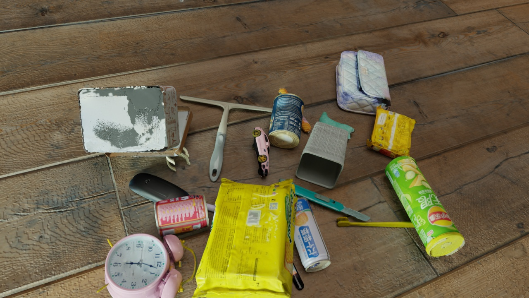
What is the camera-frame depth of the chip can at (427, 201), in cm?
78.5
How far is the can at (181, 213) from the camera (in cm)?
71.6
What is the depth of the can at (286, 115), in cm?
88.8
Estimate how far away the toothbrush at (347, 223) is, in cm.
79.0
